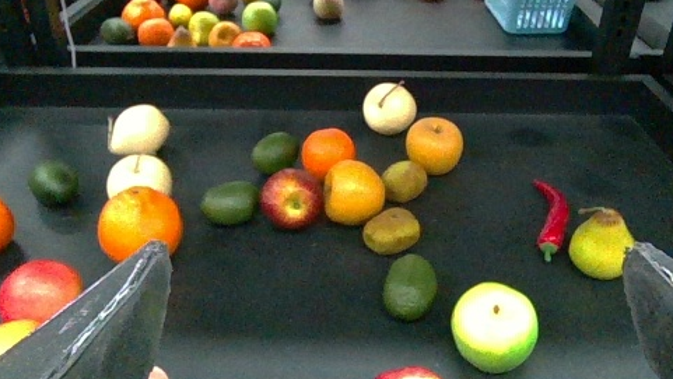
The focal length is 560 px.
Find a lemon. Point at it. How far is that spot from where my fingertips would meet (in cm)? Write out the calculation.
Where the fingertips would meet: pixel (390, 263), depth ≈ 10.0 cm
Lemon: pixel (602, 242), depth ≈ 63.0 cm
Forward = object depth − fingertip depth = 63.0 − 10.0 = 53.0 cm
Right of the fingertips ≈ 28.2 cm
Down from the fingertips ≈ 9.6 cm
Total distance = √(forward² + right² + down²) = √(53.0² + 28.2² + 9.6²) = 60.8 cm
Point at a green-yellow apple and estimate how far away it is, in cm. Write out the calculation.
Position in the image: (494, 326)
Edges: (456, 302), (530, 351)
Size in the image = √((530 − 456)² + (351 − 302)²) = 89 px
Actual size ≈ 8.1 cm
Distance from the camera = focal length × actual size / size in the image = 560 × 8.1 / 89 = 51.0 cm
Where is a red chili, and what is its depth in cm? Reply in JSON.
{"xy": [553, 217], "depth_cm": 71.7}
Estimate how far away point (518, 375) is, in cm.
54.3
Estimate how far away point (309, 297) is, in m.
0.630
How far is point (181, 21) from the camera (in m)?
1.320
